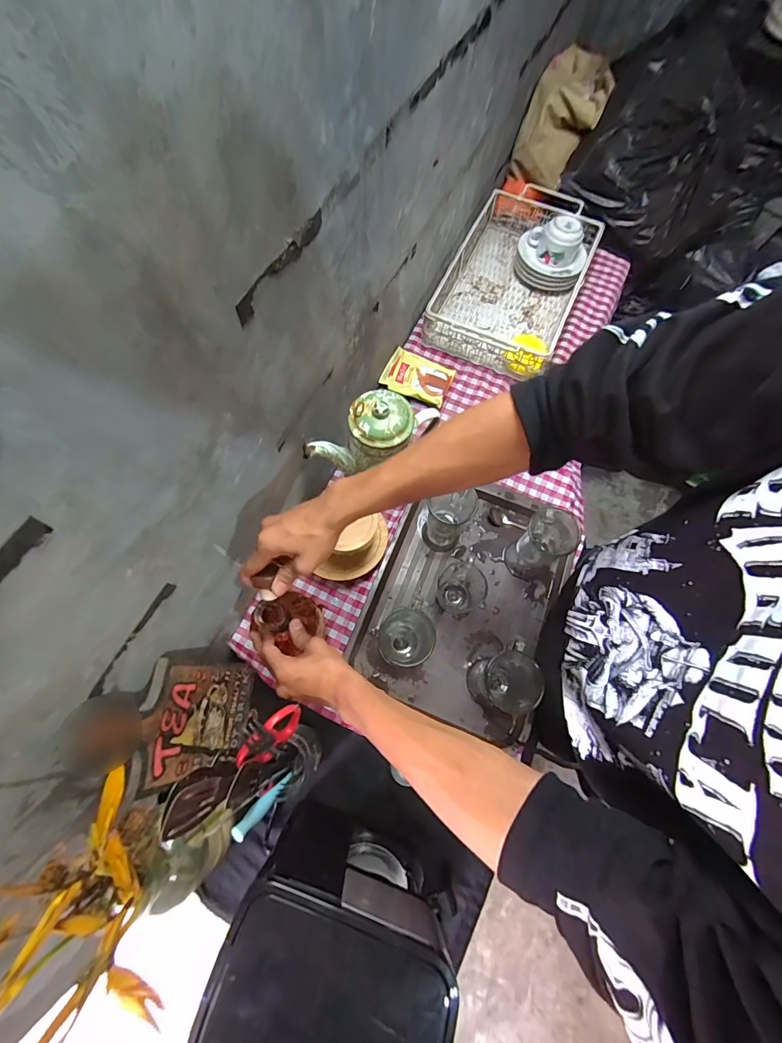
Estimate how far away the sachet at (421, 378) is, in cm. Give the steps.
Endpoints: (386, 365), (447, 391)
Actual size: about 13.3 cm
Size in pixels = sqrt((447 - 386)^2 + (391 - 365)^2) = 66 px
Focal length: about 400 px
Distance = focal length * actual size / size in pixels = 400 * 13.3 / 66 = 80.6 cm
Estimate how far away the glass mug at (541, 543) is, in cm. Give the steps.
Endpoints: (568, 513), (518, 578)
Actual size: about 13.7 cm
Size in pixels = sqrt((568 - 518)^2 + (578 - 513)^2) = 82 px
Distance = focal length * actual size / size in pixels = 400 * 13.7 / 82 = 66.8 cm
